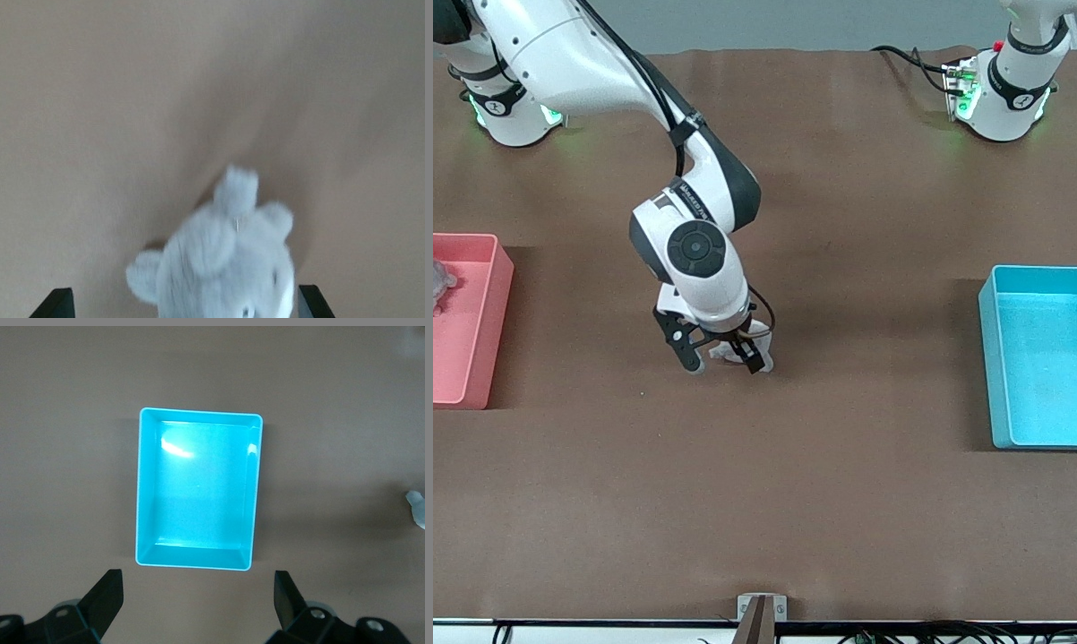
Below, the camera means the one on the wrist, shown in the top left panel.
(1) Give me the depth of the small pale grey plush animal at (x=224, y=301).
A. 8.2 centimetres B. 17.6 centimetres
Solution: B. 17.6 centimetres
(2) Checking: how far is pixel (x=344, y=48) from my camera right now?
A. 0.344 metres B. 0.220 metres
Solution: B. 0.220 metres
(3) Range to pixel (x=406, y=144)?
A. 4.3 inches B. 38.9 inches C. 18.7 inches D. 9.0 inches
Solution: D. 9.0 inches
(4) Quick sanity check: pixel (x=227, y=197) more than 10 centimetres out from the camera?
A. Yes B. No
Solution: A. Yes
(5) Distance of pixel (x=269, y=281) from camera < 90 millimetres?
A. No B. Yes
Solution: A. No
